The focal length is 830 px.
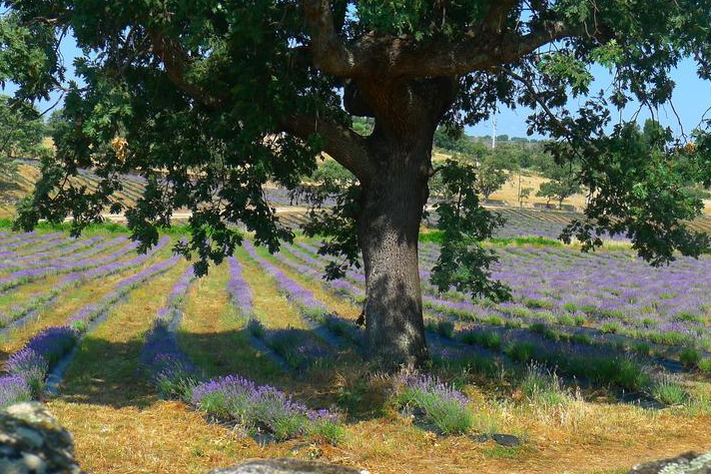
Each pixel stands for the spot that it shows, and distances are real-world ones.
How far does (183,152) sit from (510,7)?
6.05m

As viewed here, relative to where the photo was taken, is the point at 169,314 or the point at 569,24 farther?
the point at 169,314

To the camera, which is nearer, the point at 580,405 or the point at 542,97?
the point at 580,405

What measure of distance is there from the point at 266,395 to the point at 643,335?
1435 cm

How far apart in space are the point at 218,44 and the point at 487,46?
4073mm

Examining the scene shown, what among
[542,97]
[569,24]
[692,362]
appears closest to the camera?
[569,24]

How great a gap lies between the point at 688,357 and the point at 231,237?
10434 millimetres

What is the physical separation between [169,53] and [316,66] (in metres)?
2.29

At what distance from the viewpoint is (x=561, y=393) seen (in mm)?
13030

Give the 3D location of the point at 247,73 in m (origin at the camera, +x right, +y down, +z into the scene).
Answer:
(-1.67, -2.53, 12.98)

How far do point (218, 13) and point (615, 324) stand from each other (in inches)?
644

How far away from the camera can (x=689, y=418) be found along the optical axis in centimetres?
1242

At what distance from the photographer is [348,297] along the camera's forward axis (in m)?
29.8

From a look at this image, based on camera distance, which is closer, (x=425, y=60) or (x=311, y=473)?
(x=311, y=473)

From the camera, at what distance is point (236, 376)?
560 inches

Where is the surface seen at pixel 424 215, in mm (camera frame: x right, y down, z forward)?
(1324, -417, 15687)

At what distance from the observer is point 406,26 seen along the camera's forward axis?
484 inches

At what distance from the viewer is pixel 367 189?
46.7 ft

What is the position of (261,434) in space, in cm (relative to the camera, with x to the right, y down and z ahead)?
(-126, 265, 1109)

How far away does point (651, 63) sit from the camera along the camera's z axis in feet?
46.4

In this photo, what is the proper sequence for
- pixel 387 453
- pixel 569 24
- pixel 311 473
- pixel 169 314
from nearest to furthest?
pixel 311 473 → pixel 387 453 → pixel 569 24 → pixel 169 314

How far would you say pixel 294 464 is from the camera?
16.1 ft

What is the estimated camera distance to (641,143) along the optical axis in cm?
1358
